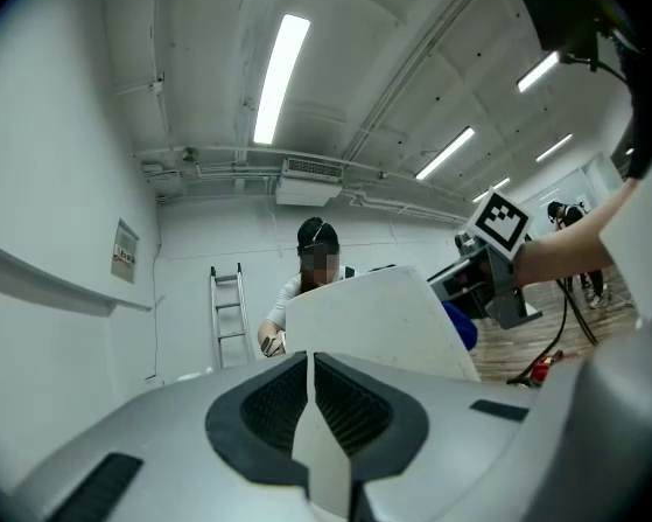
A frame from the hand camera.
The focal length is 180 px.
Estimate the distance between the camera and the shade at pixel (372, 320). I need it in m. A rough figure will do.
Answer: 0.1
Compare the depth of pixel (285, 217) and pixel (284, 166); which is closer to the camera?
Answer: pixel (284, 166)
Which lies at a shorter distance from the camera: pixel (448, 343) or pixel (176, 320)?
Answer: pixel (448, 343)
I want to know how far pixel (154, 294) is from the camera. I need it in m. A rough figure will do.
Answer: 1.6
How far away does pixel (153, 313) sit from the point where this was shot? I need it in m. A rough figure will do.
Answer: 1.5
